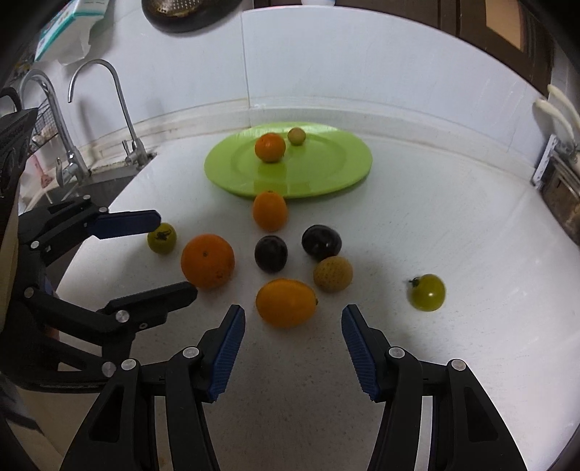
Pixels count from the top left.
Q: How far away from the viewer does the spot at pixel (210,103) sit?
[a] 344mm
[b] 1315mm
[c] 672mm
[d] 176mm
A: a
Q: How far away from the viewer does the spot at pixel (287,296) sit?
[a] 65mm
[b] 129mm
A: b
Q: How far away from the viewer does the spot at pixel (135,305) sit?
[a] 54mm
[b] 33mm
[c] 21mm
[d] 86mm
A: d
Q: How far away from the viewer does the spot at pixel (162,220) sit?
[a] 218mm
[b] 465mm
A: a
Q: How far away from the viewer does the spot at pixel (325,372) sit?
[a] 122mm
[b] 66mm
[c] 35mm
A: a
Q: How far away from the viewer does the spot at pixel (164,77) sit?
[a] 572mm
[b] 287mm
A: b
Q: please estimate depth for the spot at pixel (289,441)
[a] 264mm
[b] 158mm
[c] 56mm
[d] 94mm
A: d
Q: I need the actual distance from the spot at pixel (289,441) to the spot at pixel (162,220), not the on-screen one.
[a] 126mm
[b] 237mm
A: b
